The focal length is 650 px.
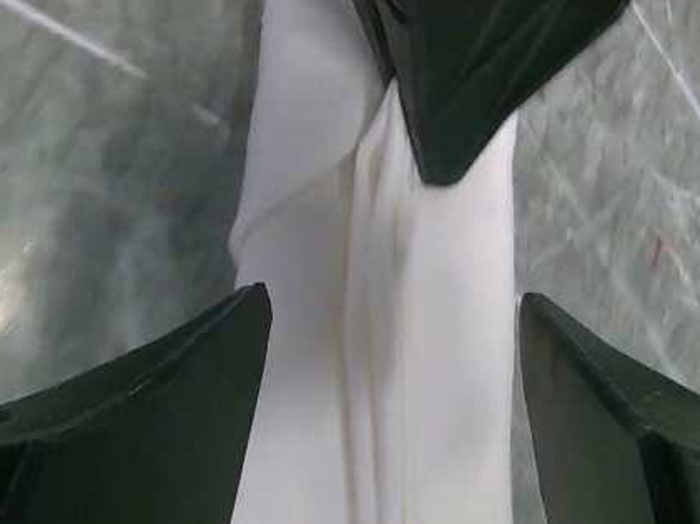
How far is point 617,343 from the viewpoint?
0.843ft

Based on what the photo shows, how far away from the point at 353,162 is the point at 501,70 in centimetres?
5.6

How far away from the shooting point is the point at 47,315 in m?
0.190

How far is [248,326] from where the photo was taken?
0.451 feet

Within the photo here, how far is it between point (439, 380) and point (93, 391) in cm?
14.2

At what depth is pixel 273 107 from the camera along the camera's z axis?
0.665 ft

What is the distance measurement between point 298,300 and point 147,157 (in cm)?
6.1

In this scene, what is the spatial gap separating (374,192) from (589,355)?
0.113 metres

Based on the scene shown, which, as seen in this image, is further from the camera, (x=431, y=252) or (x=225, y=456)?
(x=431, y=252)

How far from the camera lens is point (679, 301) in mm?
267

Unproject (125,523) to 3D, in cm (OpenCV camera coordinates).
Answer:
(-2.8, 3.2, 8.6)

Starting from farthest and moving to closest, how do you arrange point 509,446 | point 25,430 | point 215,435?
point 509,446 > point 215,435 > point 25,430

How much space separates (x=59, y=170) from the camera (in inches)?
7.47

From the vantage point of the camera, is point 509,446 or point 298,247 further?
point 509,446

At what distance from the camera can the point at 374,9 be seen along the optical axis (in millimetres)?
158

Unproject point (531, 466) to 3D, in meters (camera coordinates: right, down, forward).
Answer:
(0.069, 0.078, 0.245)

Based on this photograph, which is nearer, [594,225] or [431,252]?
[431,252]

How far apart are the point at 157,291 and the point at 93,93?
0.060 m

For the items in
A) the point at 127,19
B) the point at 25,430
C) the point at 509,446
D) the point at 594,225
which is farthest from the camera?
the point at 594,225

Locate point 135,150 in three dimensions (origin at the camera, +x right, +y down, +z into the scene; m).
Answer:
(-0.062, -0.033, 0.196)

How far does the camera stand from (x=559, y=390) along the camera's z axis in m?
0.108

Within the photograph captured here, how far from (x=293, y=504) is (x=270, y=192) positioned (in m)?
0.096

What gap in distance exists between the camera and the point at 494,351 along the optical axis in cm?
22.2
